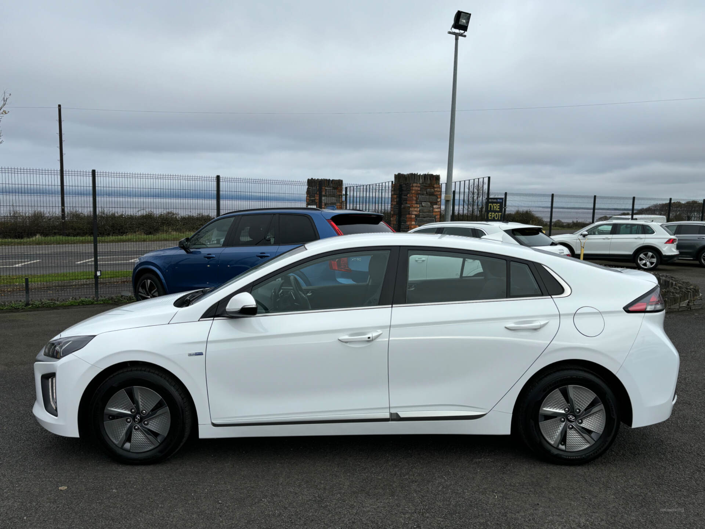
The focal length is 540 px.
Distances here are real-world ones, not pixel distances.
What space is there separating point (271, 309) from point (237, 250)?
4663mm

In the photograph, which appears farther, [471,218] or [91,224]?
[471,218]

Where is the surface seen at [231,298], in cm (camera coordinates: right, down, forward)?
(-81, 23, 363)

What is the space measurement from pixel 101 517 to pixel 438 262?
2.58 metres

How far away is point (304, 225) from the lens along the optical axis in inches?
307

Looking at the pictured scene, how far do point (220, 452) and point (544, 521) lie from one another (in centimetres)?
221

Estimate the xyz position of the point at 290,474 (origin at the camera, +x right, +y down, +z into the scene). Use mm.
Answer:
(-407, 1381, 3566)

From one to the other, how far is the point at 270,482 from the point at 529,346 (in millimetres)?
1896

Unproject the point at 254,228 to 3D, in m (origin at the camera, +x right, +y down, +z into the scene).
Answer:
(-1.49, -0.55, 8.23)

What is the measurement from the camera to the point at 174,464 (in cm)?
371

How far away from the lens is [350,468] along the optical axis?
144 inches

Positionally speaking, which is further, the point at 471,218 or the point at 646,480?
the point at 471,218

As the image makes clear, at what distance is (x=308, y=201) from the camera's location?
51.2ft

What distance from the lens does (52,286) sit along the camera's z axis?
12781mm

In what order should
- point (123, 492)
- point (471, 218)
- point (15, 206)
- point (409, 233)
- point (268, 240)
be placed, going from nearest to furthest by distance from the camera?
point (123, 492)
point (409, 233)
point (268, 240)
point (15, 206)
point (471, 218)

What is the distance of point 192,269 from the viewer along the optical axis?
845cm

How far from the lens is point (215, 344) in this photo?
141 inches

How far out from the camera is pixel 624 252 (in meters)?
17.8

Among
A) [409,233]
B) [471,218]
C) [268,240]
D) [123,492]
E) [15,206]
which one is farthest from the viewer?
[471,218]

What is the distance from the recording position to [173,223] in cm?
1178

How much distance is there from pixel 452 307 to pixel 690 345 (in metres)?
5.03

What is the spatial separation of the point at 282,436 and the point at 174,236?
8.48 m

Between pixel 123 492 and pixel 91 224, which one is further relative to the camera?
pixel 91 224
